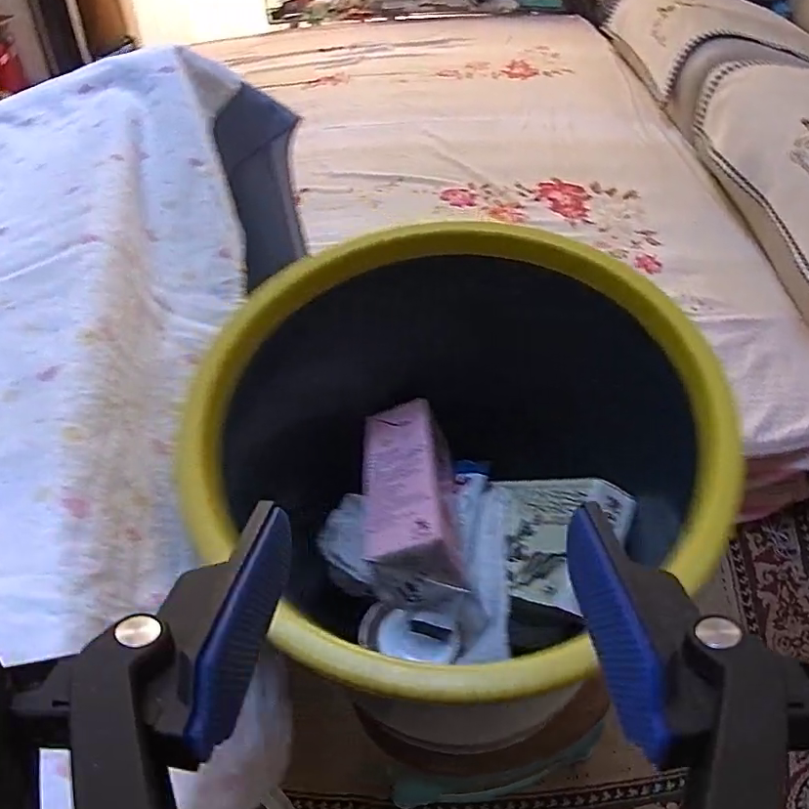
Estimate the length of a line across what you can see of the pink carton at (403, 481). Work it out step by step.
Physical size ≈ 11.3 cm
Edge pixels: (395, 408), (418, 604)
Size in pixels = sqrt((418 - 395)^2 + (604 - 408)^2) = 197 px
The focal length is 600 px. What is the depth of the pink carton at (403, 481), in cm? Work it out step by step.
Depth = focal length * physical size / size in pixels = 600 * 11.3 / 197 = 34.4 cm
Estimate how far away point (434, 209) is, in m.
1.132
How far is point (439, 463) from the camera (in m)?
0.337
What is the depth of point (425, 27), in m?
1.937
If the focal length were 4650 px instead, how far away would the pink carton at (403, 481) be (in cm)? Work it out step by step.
Depth = focal length * physical size / size in pixels = 4650 * 11.3 / 197 = 266.7 cm
